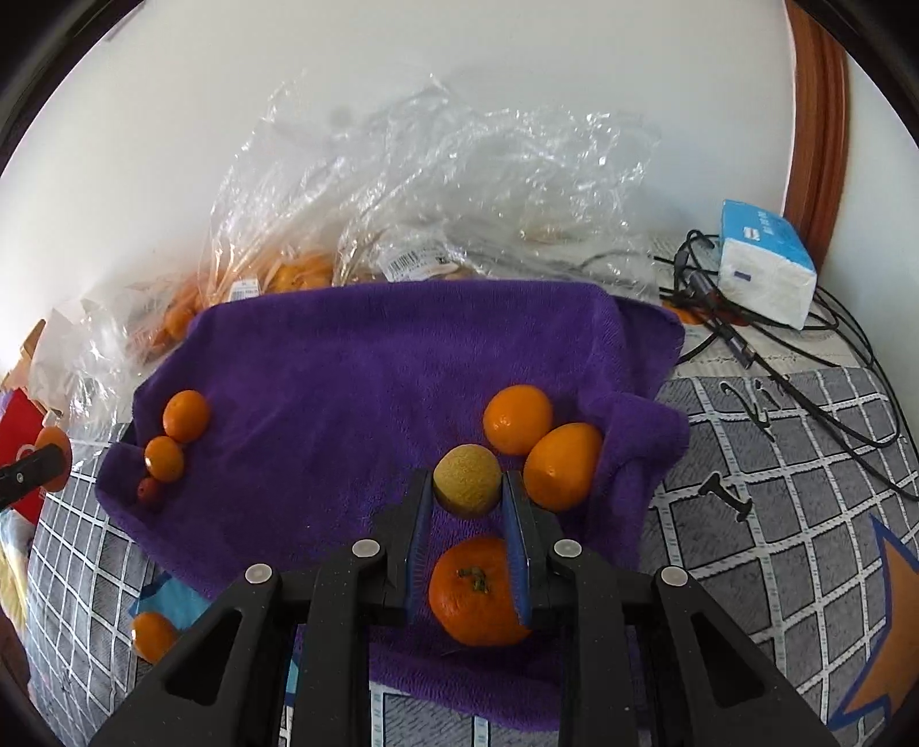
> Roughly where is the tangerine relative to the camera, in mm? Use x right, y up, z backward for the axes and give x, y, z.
3, -62, -96
